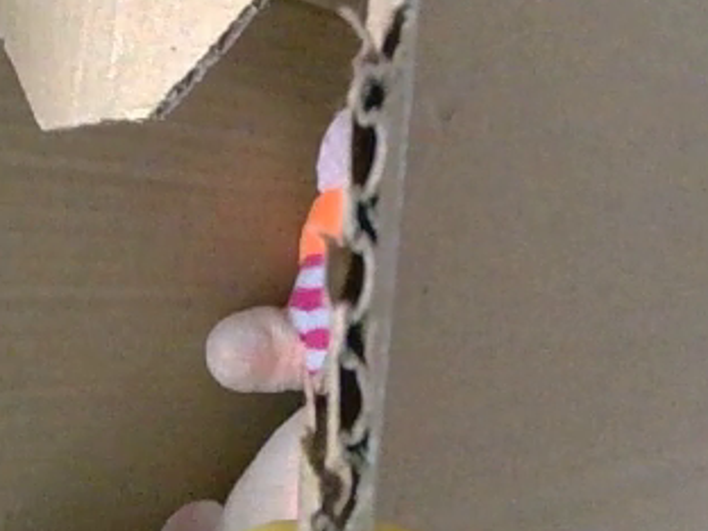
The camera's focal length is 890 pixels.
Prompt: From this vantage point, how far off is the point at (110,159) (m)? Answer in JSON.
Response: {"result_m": 0.220}

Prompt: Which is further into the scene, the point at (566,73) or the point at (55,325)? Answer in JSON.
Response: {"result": "point at (55,325)"}

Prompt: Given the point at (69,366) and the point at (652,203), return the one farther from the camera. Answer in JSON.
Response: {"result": "point at (69,366)"}

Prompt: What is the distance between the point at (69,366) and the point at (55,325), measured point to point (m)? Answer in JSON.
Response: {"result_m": 0.011}

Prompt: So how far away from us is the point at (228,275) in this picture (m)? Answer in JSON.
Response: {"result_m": 0.252}

